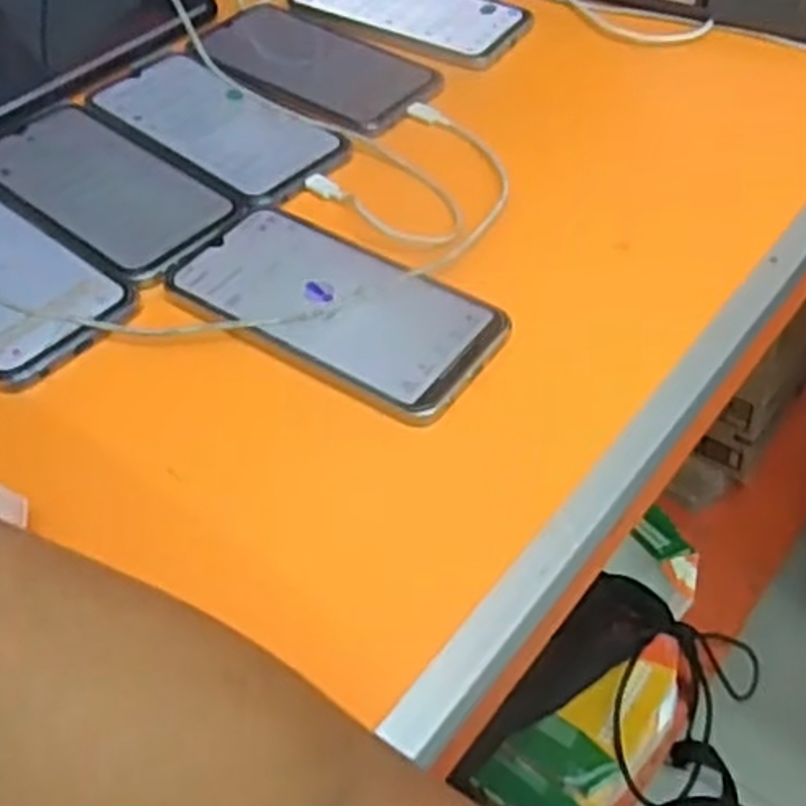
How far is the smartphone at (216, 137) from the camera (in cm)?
61.8
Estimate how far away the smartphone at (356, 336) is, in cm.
50.6
